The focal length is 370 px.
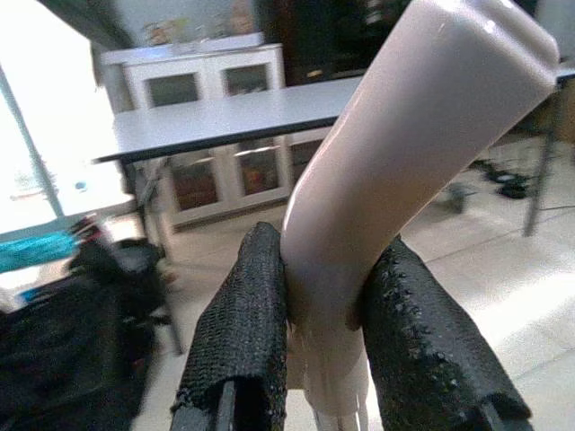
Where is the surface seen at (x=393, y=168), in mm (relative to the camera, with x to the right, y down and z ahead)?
(18, -7, 62)

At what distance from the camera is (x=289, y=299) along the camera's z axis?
81 millimetres

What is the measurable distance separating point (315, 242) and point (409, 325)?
0.90 inches

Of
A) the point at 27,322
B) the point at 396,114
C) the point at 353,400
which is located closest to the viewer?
the point at 396,114

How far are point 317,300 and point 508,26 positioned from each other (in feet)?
0.197

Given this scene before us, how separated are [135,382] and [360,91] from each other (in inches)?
42.77

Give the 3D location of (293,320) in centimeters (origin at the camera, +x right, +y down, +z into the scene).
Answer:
(0.1, 2.6, 8.4)

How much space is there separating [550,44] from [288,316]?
7.3cm

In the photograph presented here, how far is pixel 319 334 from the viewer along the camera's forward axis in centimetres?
8.5

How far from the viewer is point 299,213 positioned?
0.073 meters

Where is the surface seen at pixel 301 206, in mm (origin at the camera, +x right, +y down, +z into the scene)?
(2, -1, 73)

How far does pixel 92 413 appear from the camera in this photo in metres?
0.822

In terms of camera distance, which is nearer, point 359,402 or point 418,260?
point 418,260

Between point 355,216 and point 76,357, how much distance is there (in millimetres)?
1022

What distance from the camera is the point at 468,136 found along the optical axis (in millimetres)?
61

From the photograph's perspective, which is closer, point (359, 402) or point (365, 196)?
point (365, 196)

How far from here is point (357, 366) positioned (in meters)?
0.096

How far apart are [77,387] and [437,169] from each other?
994 millimetres

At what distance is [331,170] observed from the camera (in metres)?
0.068

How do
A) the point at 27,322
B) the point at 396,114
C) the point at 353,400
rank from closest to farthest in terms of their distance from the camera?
the point at 396,114, the point at 353,400, the point at 27,322

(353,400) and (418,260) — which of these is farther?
(353,400)

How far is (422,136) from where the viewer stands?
0.060 m

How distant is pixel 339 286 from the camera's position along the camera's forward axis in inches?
2.97
